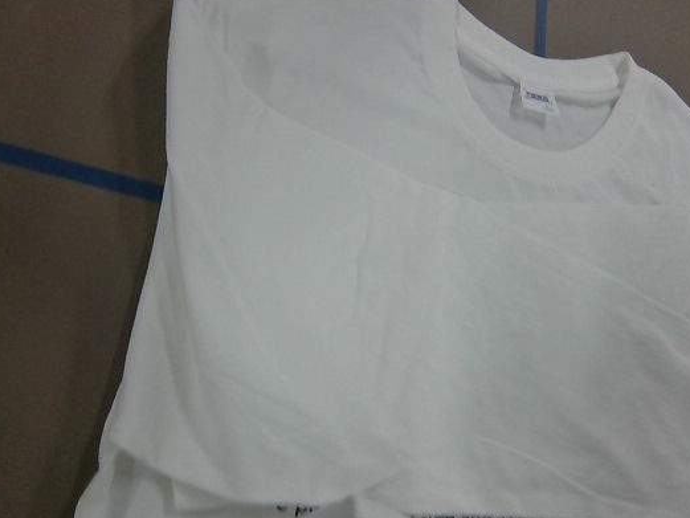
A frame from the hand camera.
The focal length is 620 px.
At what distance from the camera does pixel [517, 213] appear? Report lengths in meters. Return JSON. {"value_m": 0.396}
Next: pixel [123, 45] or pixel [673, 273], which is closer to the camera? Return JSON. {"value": "pixel [123, 45]"}
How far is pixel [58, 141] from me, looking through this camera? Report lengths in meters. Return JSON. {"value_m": 0.321}
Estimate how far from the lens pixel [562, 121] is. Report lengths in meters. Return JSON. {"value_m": 0.433}
